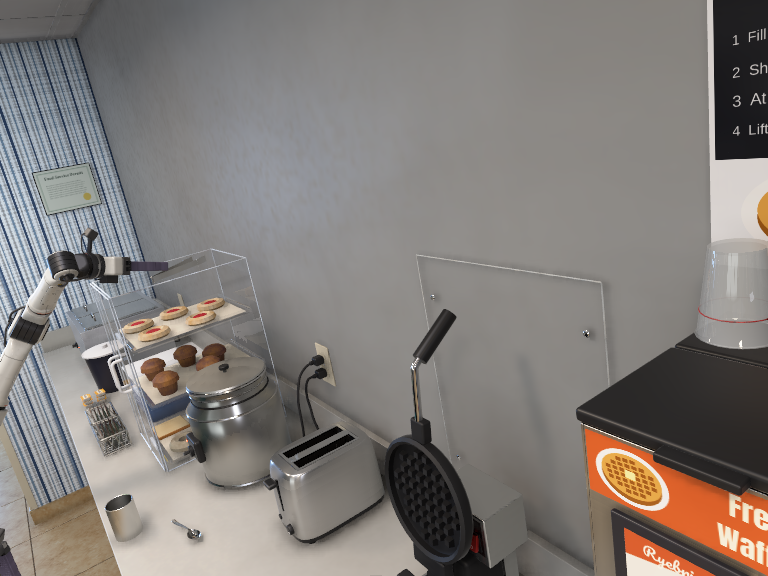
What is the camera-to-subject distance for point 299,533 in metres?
1.280

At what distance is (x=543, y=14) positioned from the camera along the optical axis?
0.716 meters

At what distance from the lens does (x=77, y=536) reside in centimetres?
300.8

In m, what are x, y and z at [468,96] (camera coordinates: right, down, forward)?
(0.126, -0.286, 0.861)

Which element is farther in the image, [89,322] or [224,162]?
[89,322]

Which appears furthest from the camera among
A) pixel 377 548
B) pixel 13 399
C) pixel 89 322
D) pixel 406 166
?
pixel 13 399

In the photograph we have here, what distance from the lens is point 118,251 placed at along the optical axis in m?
3.228

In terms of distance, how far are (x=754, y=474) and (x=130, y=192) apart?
3.192 metres

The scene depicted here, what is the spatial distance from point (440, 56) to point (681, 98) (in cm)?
38.7

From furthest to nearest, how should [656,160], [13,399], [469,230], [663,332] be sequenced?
[13,399] → [469,230] → [663,332] → [656,160]

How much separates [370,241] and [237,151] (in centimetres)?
66.9

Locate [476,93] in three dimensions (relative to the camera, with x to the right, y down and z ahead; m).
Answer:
(0.136, -0.286, 0.846)

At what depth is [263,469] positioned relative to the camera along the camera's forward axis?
1545 mm

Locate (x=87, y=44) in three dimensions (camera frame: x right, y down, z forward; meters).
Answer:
(-1.452, -1.192, 2.821)

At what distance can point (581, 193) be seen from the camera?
29.56 inches

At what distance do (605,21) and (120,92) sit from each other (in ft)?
8.090

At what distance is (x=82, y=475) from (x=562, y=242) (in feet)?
11.032

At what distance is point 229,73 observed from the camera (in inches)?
60.84

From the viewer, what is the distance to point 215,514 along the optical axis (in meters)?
1.455

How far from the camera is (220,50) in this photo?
154.7 cm

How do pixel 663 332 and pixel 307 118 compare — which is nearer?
pixel 663 332

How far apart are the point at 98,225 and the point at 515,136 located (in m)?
2.925

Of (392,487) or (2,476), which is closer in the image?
(392,487)
